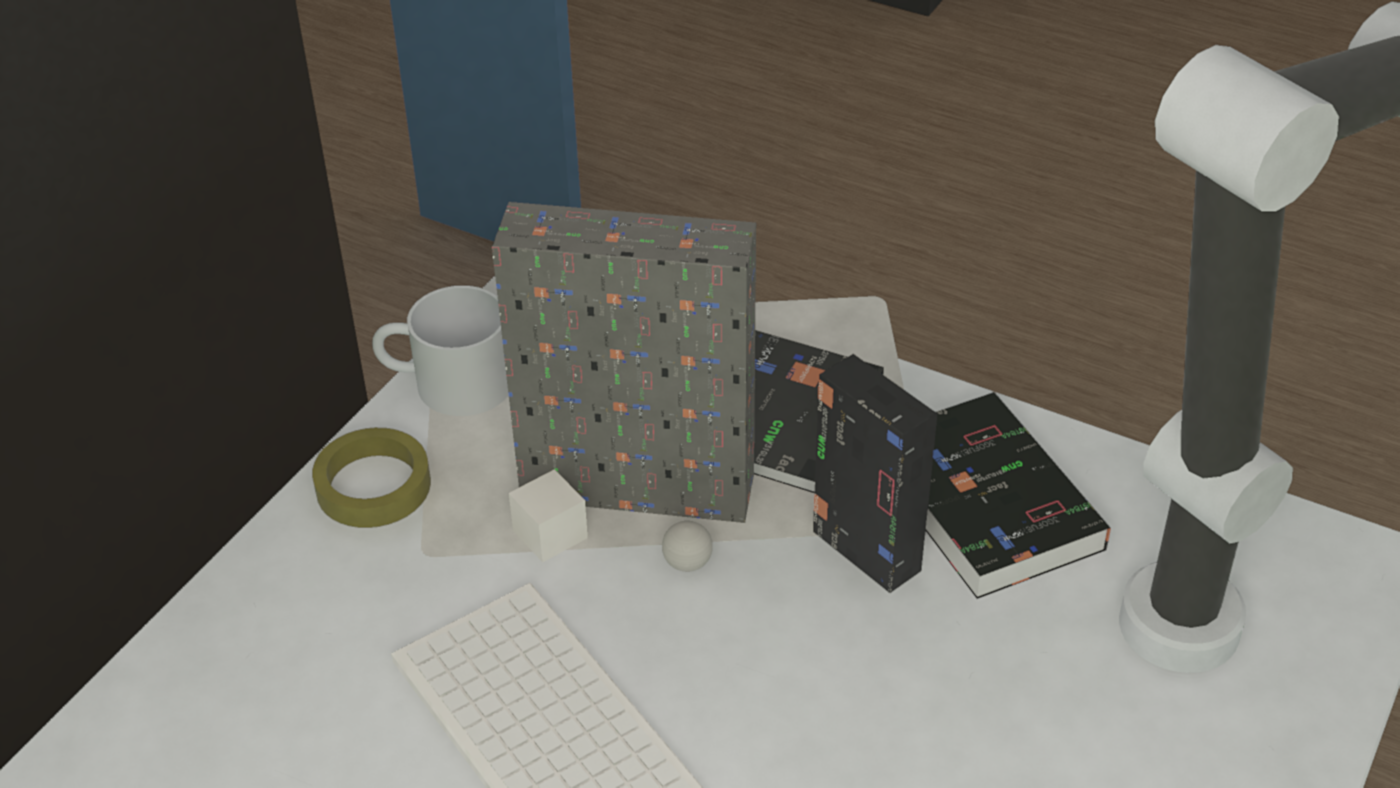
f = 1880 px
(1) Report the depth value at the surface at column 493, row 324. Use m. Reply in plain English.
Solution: 1.75m, roughly.
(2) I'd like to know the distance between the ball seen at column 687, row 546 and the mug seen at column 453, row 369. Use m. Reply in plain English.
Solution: 0.29m or so.
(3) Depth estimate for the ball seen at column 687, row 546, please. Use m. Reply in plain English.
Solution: The camera is 1.55m from the ball seen at column 687, row 546.
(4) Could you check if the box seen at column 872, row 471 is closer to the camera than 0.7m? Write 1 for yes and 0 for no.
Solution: 0
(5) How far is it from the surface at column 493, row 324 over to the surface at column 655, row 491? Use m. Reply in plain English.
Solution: ~0.26m
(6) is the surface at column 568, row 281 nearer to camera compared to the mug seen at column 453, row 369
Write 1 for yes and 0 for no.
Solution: 1
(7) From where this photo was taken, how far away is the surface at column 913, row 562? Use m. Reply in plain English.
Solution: Approximately 1.56m.
